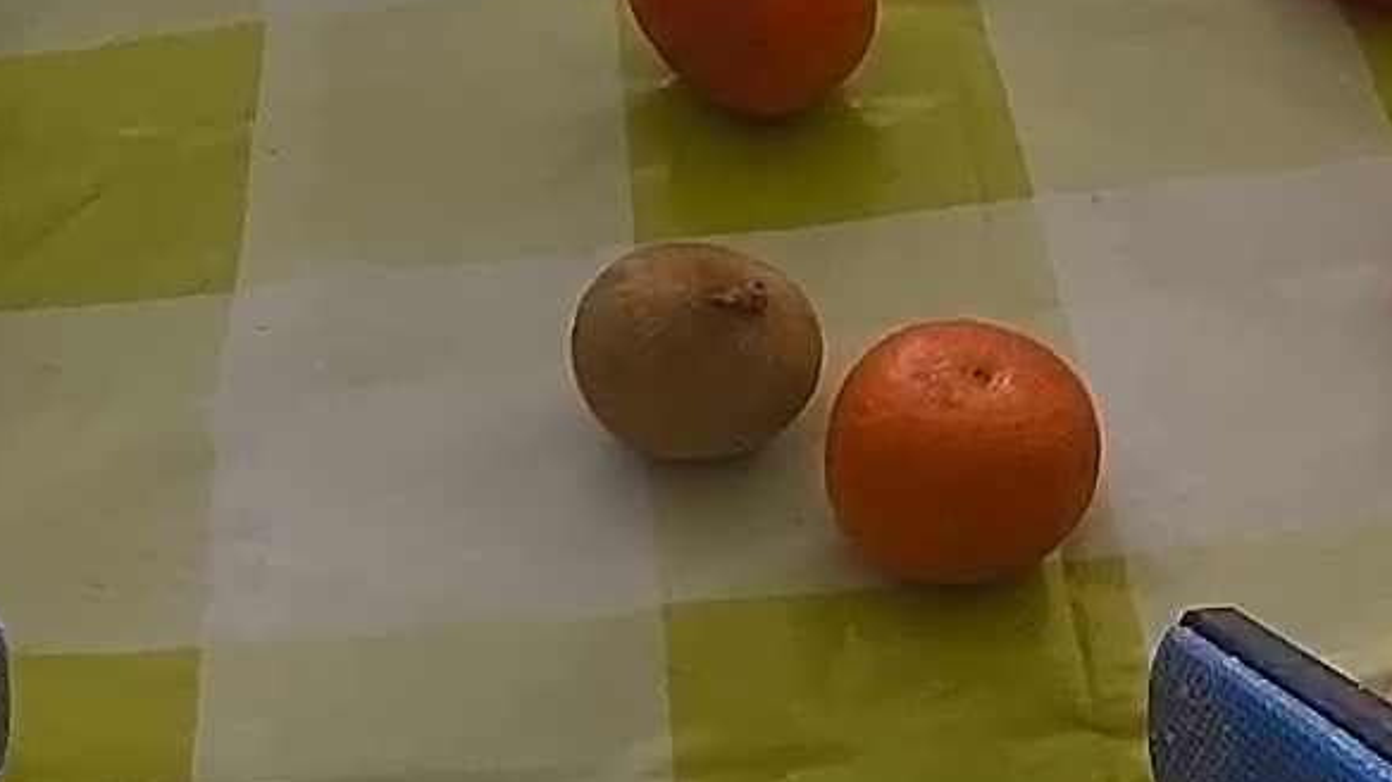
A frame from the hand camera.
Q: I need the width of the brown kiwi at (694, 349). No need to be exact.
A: Roughly 30 mm.
